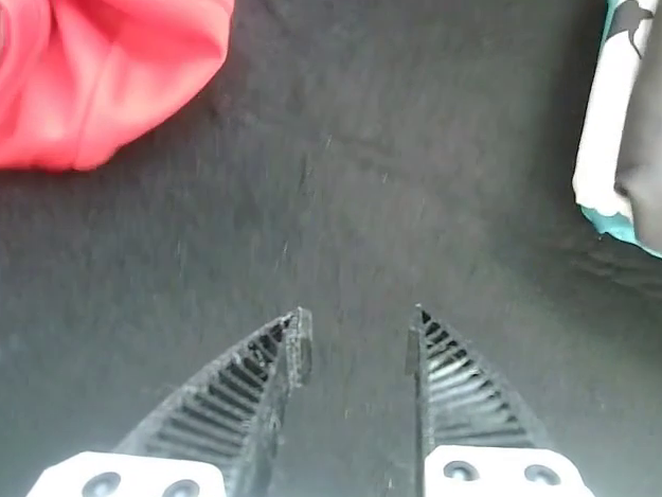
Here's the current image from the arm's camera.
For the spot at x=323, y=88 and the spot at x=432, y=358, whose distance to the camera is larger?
Looks like the spot at x=323, y=88.
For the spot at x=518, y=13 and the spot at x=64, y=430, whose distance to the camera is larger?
Looks like the spot at x=518, y=13.
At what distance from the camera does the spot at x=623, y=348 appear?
I'd estimate 22.1 cm.
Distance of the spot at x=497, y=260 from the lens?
22.0 cm from the camera.
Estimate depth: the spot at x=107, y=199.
That's 20.3 cm.
